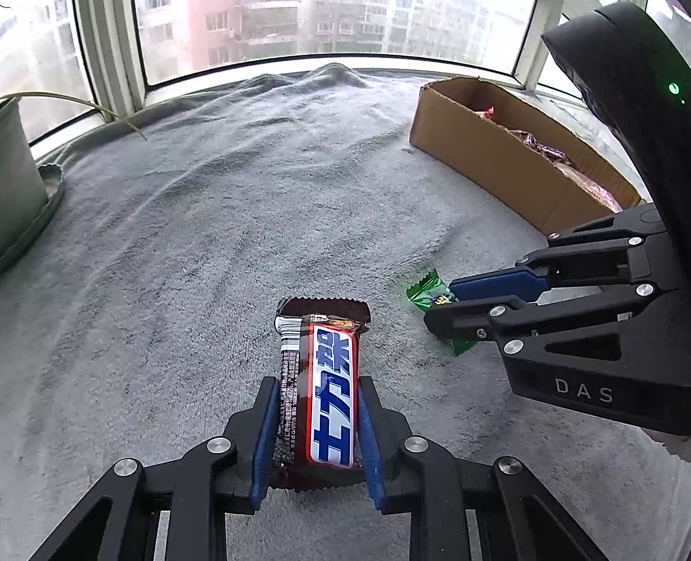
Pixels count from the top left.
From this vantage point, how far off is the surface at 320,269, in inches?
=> 7.0 in
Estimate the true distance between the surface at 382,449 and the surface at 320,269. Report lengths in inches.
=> 4.6 in
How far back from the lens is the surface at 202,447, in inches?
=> 2.7 in
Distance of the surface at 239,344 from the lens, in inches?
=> 5.7 in
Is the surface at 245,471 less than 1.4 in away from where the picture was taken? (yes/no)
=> No
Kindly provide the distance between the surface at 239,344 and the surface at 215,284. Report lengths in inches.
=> 1.6 in
